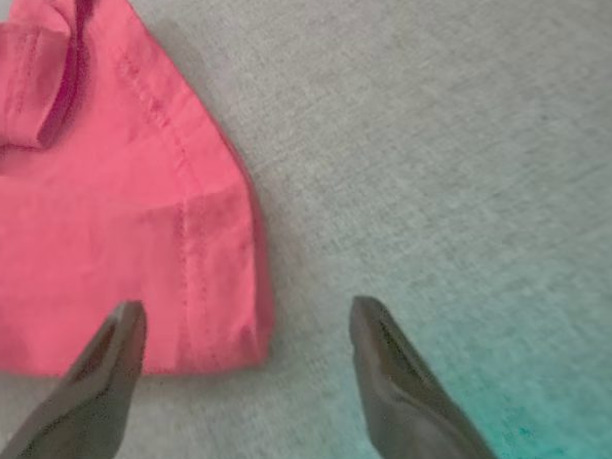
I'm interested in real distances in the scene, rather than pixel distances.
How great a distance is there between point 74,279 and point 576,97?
131 millimetres

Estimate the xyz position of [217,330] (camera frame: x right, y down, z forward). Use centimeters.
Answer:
(-2.0, 2.3, 11.3)

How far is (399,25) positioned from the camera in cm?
16.9

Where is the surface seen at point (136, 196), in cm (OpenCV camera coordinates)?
(-5.2, -1.0, 15.0)

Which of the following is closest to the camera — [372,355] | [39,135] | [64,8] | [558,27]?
[372,355]

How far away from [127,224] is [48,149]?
83 mm

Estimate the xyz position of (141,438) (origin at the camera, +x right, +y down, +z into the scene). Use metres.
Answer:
(-0.039, 0.050, 0.112)

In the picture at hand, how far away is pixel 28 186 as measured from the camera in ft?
0.439

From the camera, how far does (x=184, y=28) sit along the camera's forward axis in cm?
21.6

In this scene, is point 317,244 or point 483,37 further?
point 483,37

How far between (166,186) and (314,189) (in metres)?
0.044

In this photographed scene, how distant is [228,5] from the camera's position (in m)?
0.215

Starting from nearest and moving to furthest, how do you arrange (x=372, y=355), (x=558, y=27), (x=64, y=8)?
1. (x=372, y=355)
2. (x=558, y=27)
3. (x=64, y=8)

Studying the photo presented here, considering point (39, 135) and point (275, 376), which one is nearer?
point (275, 376)

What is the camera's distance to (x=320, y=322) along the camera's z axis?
0.117 m

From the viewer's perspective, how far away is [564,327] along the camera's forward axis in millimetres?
103

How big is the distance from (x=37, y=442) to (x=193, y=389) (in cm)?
5.1

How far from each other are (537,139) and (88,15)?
0.178 m

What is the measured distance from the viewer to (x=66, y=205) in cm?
12.9

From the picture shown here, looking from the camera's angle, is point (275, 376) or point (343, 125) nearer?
point (275, 376)

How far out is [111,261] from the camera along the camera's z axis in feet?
0.401

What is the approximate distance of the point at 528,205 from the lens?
0.120 meters
